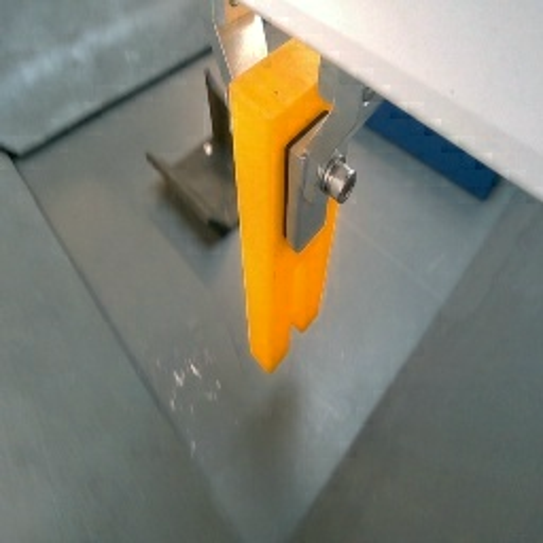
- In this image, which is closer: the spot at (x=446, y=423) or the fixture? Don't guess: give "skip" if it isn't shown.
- The spot at (x=446, y=423).
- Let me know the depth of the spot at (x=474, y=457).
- About 188 millimeters.
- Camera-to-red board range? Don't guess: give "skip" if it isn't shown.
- skip
